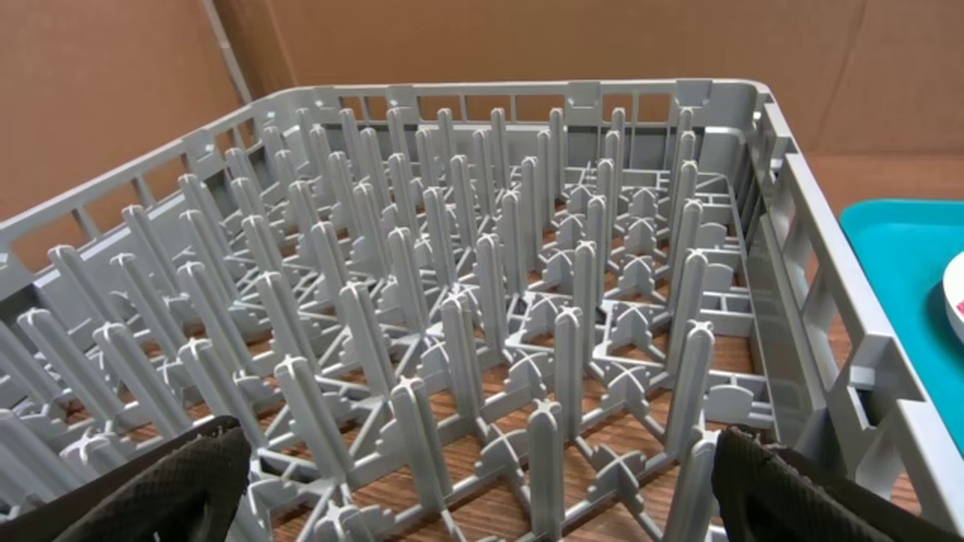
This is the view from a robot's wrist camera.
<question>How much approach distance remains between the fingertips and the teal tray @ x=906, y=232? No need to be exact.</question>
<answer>About 28 cm</answer>
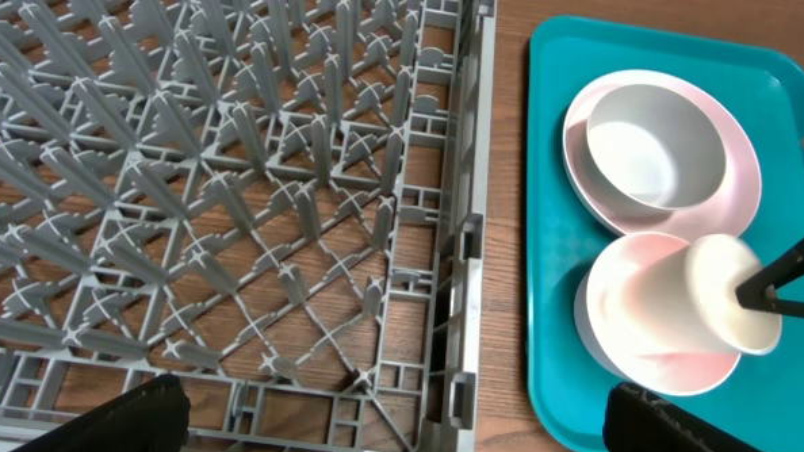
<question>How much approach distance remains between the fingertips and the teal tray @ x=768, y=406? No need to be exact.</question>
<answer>About 19 cm</answer>
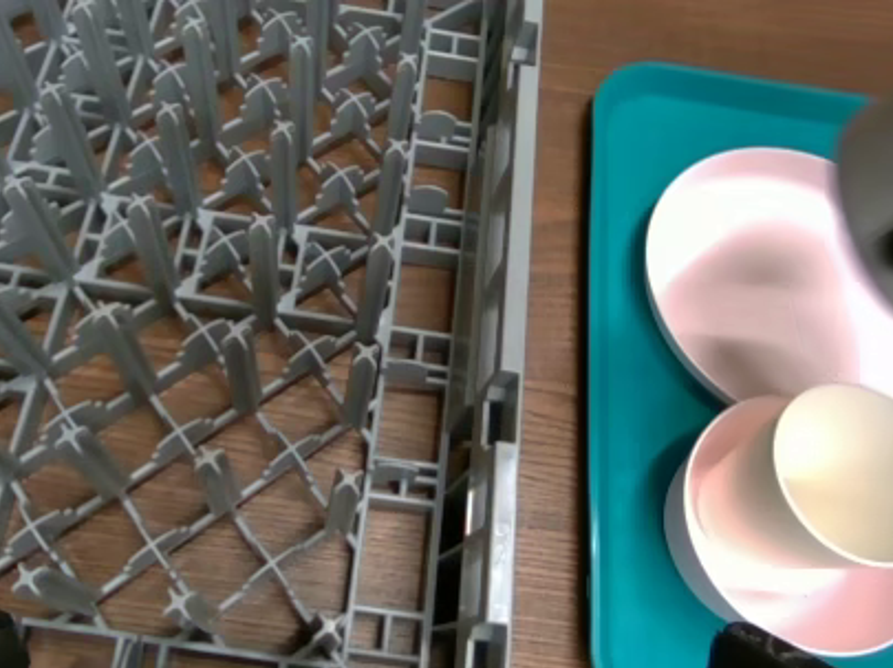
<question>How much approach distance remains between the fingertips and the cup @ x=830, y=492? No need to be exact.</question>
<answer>About 17 cm</answer>
